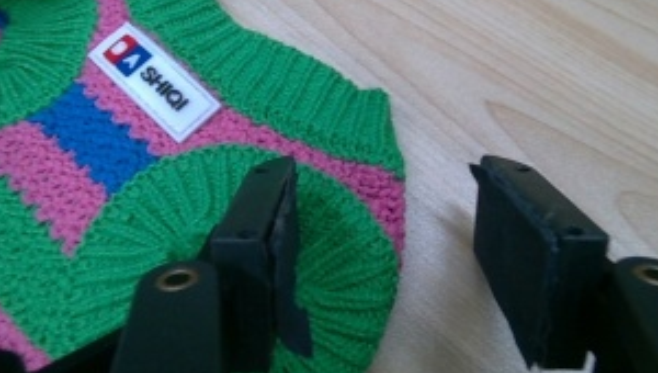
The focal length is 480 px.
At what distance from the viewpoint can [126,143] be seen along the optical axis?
0.104m

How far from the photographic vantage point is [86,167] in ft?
0.335

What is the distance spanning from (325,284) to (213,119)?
44 millimetres

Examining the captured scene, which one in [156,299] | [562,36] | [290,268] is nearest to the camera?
[156,299]

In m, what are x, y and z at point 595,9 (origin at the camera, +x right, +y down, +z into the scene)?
(0.079, -0.052, 0.135)

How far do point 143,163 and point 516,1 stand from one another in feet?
0.372

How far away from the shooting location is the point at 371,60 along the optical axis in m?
0.132

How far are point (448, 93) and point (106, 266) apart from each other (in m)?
0.092

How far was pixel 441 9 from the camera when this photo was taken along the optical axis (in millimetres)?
137

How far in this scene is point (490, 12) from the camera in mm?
136

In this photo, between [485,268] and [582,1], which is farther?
[582,1]

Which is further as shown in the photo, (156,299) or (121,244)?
(121,244)

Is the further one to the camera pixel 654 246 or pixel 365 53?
pixel 365 53

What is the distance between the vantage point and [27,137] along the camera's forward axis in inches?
4.14

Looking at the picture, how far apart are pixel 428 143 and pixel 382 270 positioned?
0.043m

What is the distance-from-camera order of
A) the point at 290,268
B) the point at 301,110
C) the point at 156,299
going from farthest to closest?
the point at 301,110
the point at 290,268
the point at 156,299

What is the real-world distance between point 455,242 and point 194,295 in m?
0.068

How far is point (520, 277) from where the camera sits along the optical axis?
75mm

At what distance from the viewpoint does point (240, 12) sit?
14.0 cm

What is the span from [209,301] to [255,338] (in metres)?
0.011

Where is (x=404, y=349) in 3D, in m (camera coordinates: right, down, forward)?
(0.016, 0.035, 0.104)

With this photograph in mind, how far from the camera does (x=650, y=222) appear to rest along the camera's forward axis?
0.112 metres

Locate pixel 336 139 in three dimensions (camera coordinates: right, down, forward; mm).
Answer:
(2, -10, 102)
